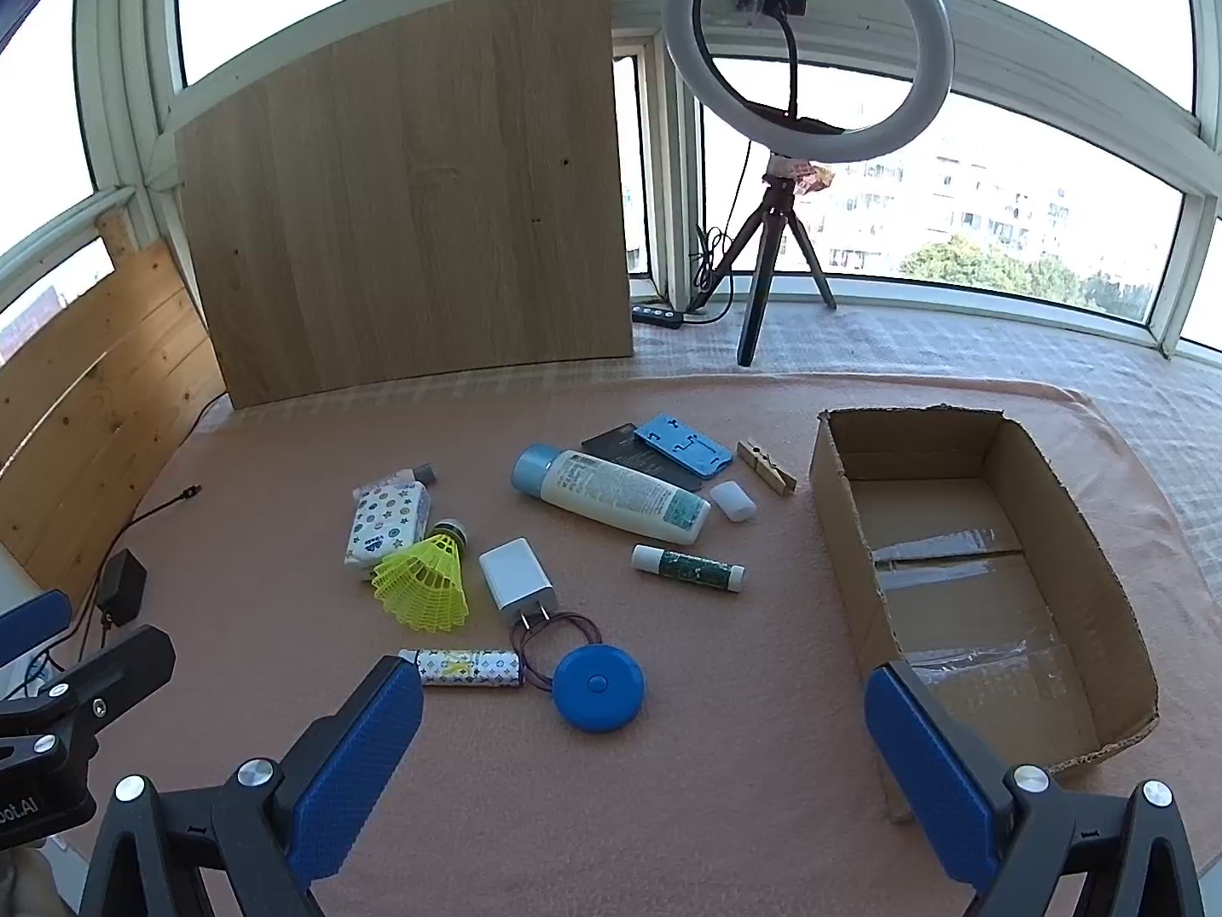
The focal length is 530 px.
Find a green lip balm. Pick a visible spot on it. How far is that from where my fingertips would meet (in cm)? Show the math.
Where the fingertips would meet: pixel (645, 655), depth: about 12.9 cm
Green lip balm: pixel (679, 566), depth: about 32.4 cm
Ahead = object depth - fingertip depth = 32.4 - 12.9 = 19.5 cm
Right of the fingertips: about 2.2 cm
Down from the fingertips: about -0.2 cm
Total distance = sqrt(ahead^2 + right^2 + down^2) = sqrt(19.5^2 + 2.2^2 + (-0.2)^2) = 19.6 cm
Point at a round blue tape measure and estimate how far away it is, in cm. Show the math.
Location: (598, 682)
Opposite edges: (552, 687), (644, 687)
Size in pixels = 644 - 552 = 92 px
Real size: about 5.0 cm
Distance = focal length * real size / size in pixels = 530 * 5.0 / 92 = 28.8 cm
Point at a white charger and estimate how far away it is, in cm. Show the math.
Location: (518, 586)
Opposite edges: (492, 595), (543, 571)
Size in pixels = sqrt((543 - 492)^2 + (595 - 571)^2) = 56 px
Real size: about 3.5 cm
Distance = focal length * real size / size in pixels = 530 * 3.5 / 56 = 33.1 cm
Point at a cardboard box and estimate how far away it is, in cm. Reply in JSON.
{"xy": [972, 571], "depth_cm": 31.0}
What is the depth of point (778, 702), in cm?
27.1
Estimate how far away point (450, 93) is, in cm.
35.9
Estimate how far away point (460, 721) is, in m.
0.273
